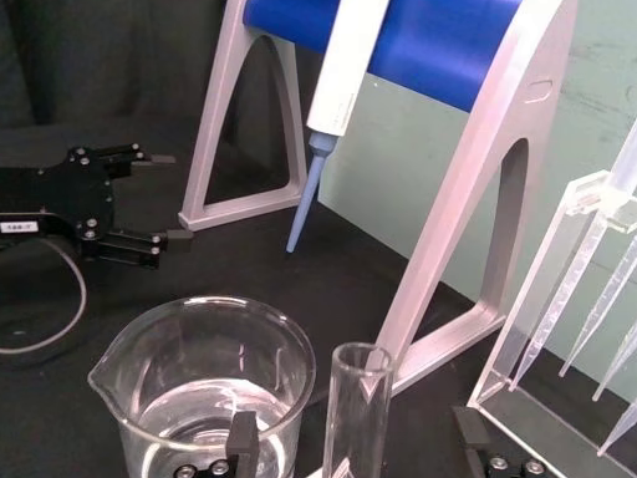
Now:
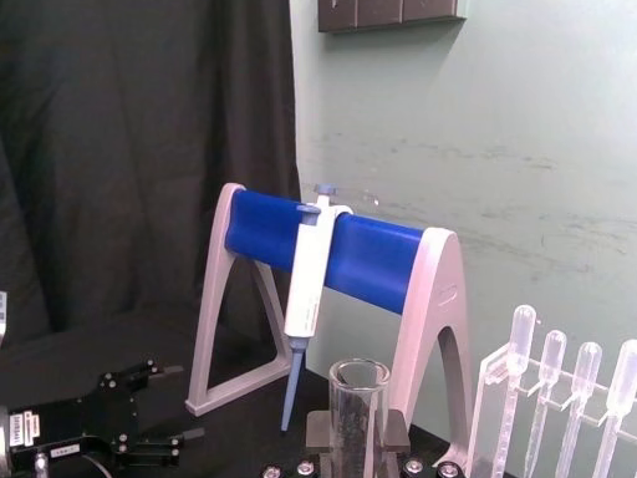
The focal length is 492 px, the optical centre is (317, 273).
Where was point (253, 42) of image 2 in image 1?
out of view
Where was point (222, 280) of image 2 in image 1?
[234, 67]
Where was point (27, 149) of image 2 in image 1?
out of view
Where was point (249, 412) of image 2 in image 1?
[249, 236]
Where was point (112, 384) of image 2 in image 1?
[85, 160]
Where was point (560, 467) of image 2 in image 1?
[633, 333]
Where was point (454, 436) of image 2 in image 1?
[486, 290]
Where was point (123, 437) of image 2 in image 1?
[92, 222]
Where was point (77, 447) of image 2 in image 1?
[35, 226]
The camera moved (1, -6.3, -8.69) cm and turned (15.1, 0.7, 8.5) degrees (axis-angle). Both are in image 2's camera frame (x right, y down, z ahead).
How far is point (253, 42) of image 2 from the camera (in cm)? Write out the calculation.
Same point in image 1: out of view, so can't triangulate
Estimated depth ≈ 85.3 cm
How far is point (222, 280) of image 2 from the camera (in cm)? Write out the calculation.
Same point in image 1: (234, 67)
Lens distortion: small
With the camera's turn undone = (234, 67) rotated by (-15.1, -0.7, -8.5) degrees = (215, 220)
Parallax in y = 220 - 280 = -60 px
Pixels from centre = 220 - 273 = -53 px
Depth = (focal length × move down - pixels from centre × move ahead) / parallax = (492 × (-6.3) - (-53) × (-8.69)) / (-60) = (-3099.6 - 460.57) / (-60) = -3560.17 / (-60) = 59.3 cm
